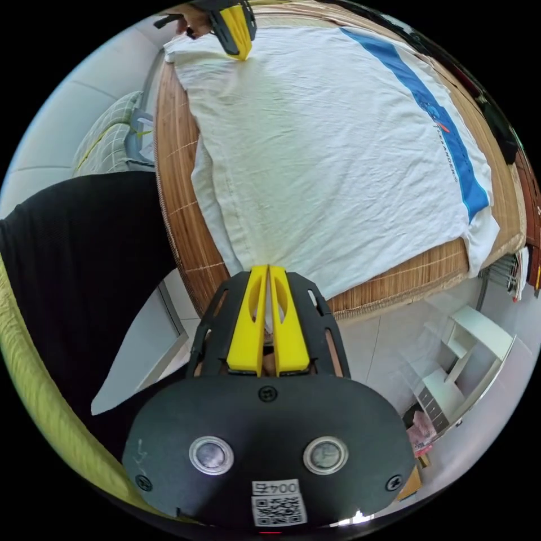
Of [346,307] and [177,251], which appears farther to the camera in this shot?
[346,307]

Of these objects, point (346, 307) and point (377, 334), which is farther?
point (377, 334)

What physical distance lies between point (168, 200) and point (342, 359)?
206 millimetres

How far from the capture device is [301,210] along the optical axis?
157mm

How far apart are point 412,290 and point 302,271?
199 millimetres

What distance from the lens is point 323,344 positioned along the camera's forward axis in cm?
6.6

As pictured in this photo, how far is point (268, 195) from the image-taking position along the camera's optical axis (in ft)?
0.492

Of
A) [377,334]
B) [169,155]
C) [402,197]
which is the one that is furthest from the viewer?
[377,334]

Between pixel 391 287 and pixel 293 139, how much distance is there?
0.777 feet

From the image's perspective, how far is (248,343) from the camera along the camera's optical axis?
0.219 feet

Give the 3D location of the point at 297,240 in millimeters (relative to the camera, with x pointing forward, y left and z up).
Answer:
(164, -28, 35)

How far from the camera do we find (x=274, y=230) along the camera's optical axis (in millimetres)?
159

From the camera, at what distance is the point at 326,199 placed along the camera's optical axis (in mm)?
157

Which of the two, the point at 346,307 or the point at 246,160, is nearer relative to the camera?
the point at 246,160

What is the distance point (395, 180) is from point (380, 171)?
2.7 cm

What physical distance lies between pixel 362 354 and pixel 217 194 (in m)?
1.354

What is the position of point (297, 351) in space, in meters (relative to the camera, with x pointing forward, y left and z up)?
(0.064, -0.011, -0.034)

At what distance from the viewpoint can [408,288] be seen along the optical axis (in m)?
0.192

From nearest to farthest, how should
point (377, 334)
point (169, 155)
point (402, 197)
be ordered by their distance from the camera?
point (169, 155)
point (402, 197)
point (377, 334)

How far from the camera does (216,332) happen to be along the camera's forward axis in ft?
0.231

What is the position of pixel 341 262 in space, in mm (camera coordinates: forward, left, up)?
(174, -82, 14)

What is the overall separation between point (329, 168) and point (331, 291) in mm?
146

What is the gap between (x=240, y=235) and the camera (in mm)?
154
